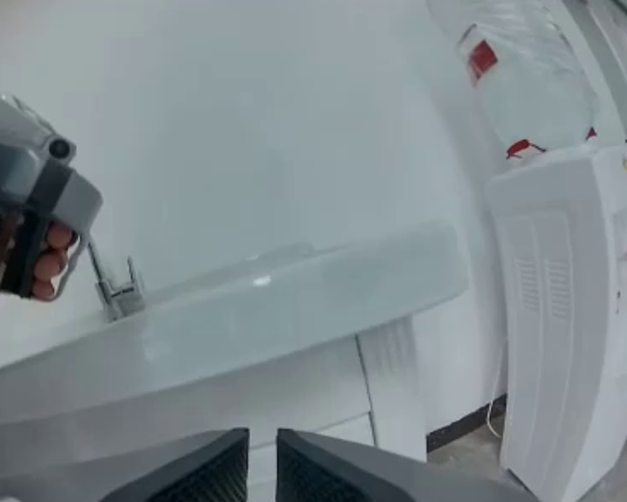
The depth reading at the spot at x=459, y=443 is 72 cm.
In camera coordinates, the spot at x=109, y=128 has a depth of 57 cm.
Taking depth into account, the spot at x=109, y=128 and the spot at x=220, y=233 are 45 cm apart.
